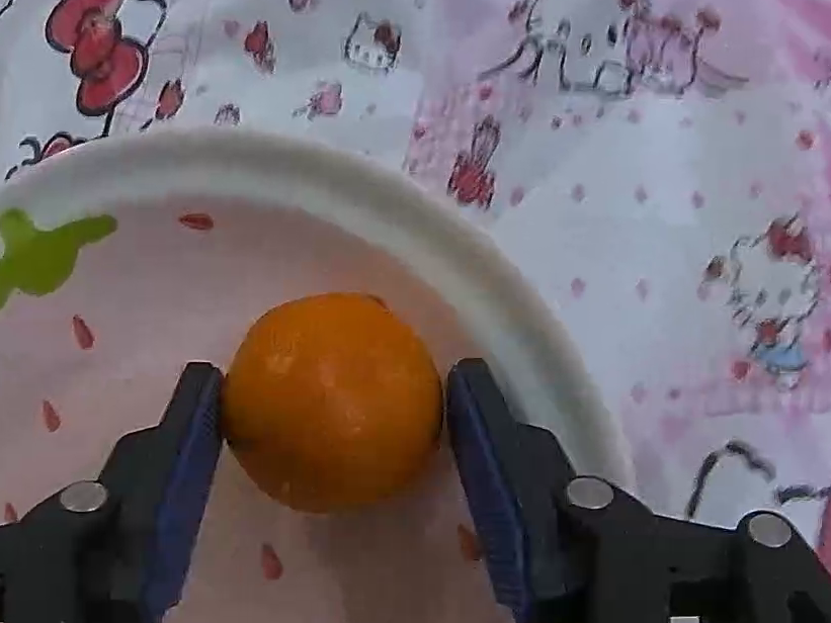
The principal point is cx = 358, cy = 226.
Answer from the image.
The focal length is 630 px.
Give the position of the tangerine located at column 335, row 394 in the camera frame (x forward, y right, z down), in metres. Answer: [0.105, 0.000, 0.030]
